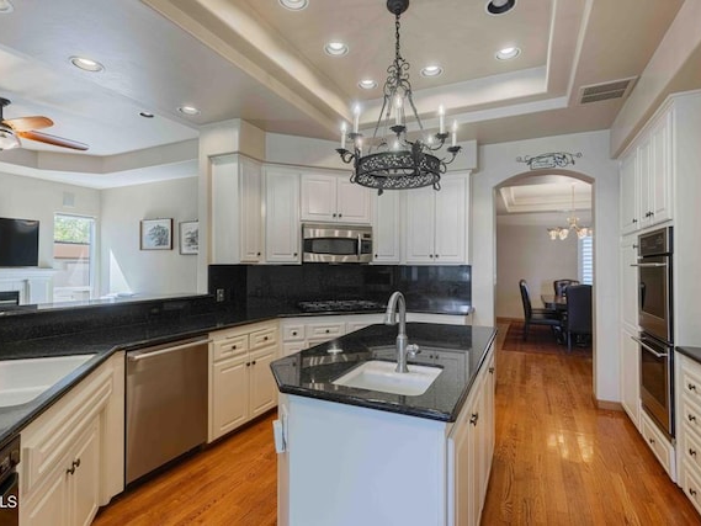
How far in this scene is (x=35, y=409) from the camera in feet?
4.11

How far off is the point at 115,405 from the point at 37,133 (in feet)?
11.0

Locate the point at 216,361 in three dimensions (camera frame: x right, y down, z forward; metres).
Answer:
(-0.98, 0.72, 2.76)

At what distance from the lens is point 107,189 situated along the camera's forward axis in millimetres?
6624

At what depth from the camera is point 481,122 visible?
3.38 m

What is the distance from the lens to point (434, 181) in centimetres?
218

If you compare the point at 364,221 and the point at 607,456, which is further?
the point at 364,221

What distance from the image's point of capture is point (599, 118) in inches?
129

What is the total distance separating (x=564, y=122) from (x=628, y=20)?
4.86 feet

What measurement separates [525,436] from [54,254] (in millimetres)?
7147

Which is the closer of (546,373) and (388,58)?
(388,58)

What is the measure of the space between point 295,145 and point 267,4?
1.60m

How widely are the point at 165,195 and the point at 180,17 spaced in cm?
455

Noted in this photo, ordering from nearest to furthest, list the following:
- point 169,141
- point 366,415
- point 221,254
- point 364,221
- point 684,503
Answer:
point 366,415, point 684,503, point 221,254, point 364,221, point 169,141

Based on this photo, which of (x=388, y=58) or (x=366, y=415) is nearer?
(x=366, y=415)

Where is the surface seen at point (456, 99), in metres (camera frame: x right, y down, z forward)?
(0.95, -1.46, 3.31)

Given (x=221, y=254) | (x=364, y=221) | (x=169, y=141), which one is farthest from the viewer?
(x=169, y=141)

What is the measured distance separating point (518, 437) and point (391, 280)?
83.7 inches

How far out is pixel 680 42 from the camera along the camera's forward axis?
192 centimetres

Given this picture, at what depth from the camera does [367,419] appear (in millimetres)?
1275

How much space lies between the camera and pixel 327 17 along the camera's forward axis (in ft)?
7.79

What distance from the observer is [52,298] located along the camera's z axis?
609 cm

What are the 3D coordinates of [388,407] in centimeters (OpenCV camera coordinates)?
(12, 47, 121)
